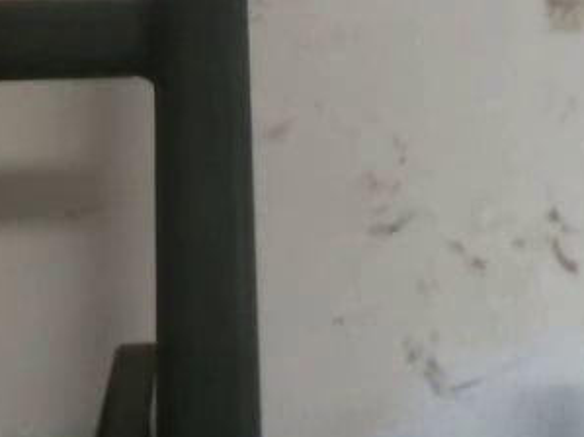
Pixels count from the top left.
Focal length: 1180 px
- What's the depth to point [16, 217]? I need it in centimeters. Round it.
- 25 cm
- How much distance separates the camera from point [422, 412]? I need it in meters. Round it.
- 0.23 m
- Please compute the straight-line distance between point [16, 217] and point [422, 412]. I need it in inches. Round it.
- 4 in
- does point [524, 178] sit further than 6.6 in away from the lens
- yes
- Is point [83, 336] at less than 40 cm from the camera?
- yes
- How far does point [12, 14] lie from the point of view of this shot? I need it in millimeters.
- 182 mm
